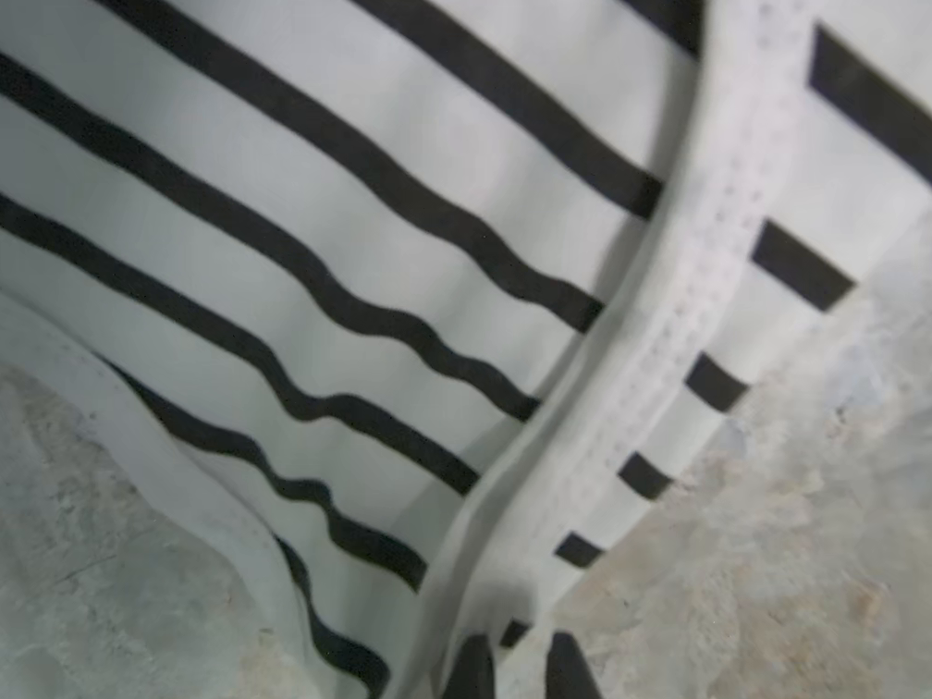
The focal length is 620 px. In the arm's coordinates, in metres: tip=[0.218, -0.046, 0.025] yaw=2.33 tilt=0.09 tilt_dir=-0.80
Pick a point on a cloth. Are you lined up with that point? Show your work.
Cloth: pixel (383, 99)
Going straight down, the gripper lands at: (514, 620)
Gap right in the picture ≈ -0.019 m
Gap up in the picture ≈ 0.074 m
Picture right, in the arm's axes = (cos(yaw), sin(yaw)) = (cos(2.33), sin(2.33)) = (-0.688, 0.725)
Picture up, in the arm's axes = (-sin(yaw), cos(yaw)) = (-0.725, -0.688)
Move = gap right × picture right + gap up × picture up = -0.019 × (-0.688, 0.725) + 0.074 × (-0.725, -0.688) = (-0.041, -0.065) m
Goal = tip + move = (0.218, -0.046) + (-0.041, -0.065) = (0.177, -0.111) m
Distance to move = √((-0.041)² + (-0.065)²) = 0.077 m
Lined up (within 0.02 m)? 0.077 ≥ 0.02, so no
